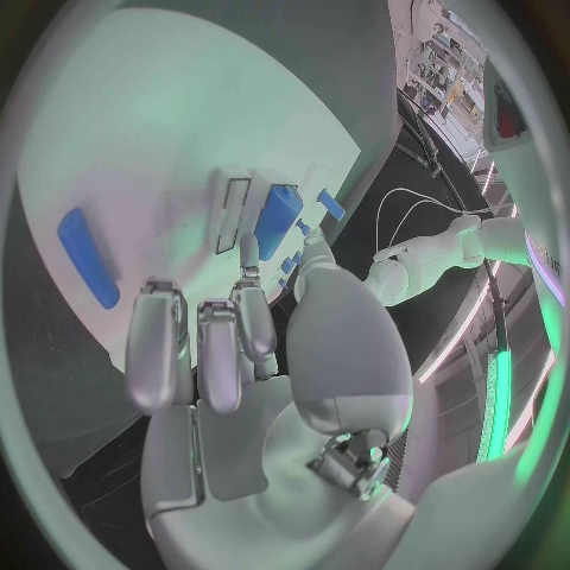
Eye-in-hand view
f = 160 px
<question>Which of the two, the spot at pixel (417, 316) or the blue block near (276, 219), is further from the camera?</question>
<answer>the spot at pixel (417, 316)</answer>
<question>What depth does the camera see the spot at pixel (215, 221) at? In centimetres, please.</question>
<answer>10.8 centimetres</answer>
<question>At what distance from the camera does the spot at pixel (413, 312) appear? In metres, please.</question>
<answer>0.778 metres</answer>
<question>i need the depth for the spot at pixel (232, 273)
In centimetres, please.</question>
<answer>19.0 centimetres</answer>
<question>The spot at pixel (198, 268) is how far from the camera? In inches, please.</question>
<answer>5.4 inches</answer>
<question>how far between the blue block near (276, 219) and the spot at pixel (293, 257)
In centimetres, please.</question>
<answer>19.9 centimetres</answer>
